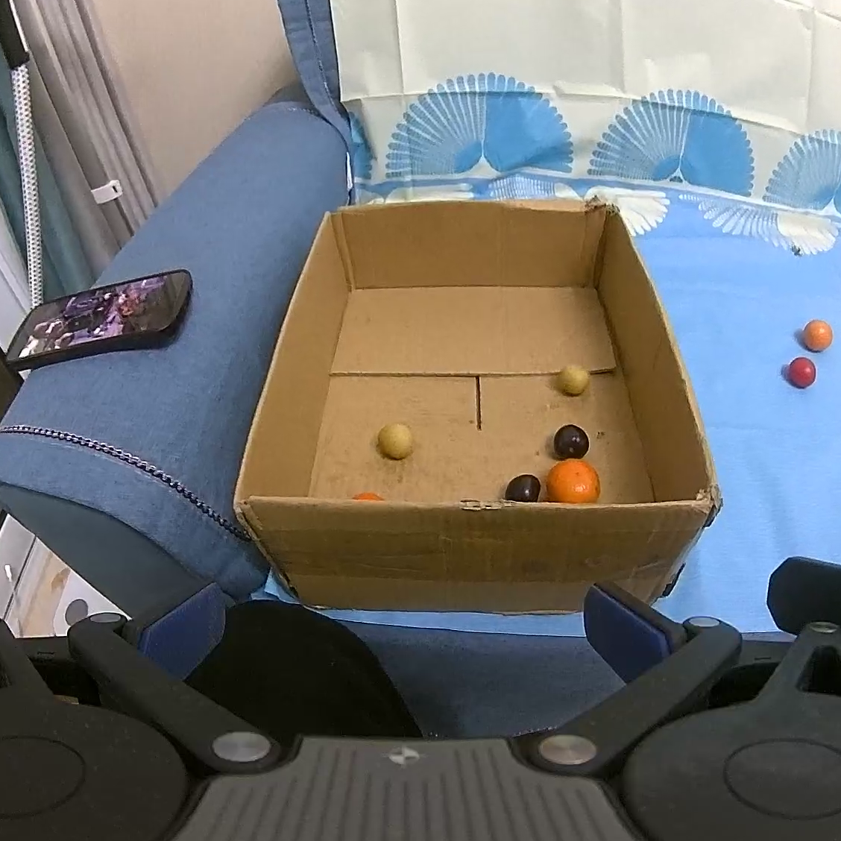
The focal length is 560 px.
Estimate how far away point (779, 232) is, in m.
0.624
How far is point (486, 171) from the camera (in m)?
0.727
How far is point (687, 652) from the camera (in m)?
0.082
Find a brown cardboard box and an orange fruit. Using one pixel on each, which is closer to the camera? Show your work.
Brown cardboard box: pixel (442, 317), depth ≈ 53.9 cm
Orange fruit: pixel (574, 482), depth ≈ 37.2 cm
Depths: 37.2 < 53.9
Closer: orange fruit
